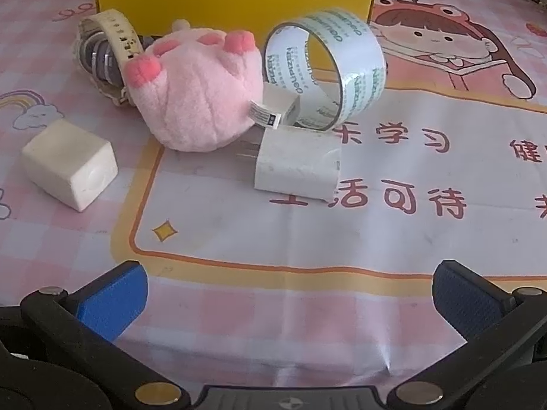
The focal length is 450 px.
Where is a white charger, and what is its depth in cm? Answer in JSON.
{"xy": [297, 162], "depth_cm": 26.6}
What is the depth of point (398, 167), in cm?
30.5
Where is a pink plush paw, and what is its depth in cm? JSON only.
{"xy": [199, 97], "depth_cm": 25.3}
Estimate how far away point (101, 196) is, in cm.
26.2
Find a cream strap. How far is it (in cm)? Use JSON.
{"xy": [110, 49], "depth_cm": 29.7}
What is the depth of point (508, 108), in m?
0.38
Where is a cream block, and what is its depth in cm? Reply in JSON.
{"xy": [69, 165], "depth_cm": 24.0}
